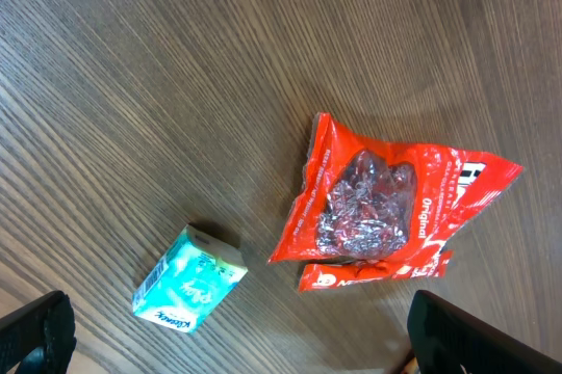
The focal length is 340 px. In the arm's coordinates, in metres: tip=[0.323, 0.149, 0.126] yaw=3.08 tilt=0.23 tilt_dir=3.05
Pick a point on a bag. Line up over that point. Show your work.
Bag: at (392, 193)
Going straight down, the gripper lands at: (190, 145)
Error right in the image ≈ 0.131 m
Error up in the image ≈ -0.032 m
Image right, in the arm's axes = (cos(yaw), sin(yaw)) = (cos(3.08), sin(3.08)) = (-0.998, 0.062)
Image up, in the arm's axes = (-sin(yaw), cos(yaw)) = (-0.062, -0.998)
Move = error right · image right + error up · image up = 0.131 · (-0.998, 0.062) + (-0.032) · (-0.062, -0.998) = (-0.129, 0.040) m
Target = tip + move = (0.323, 0.149) + (-0.129, 0.040) = (0.194, 0.189) m
Length of the move = √((-0.129)² + 0.040²) = 0.135 m
Lined up already (within 0.02 m)? 0.135 ≥ 0.02, so no
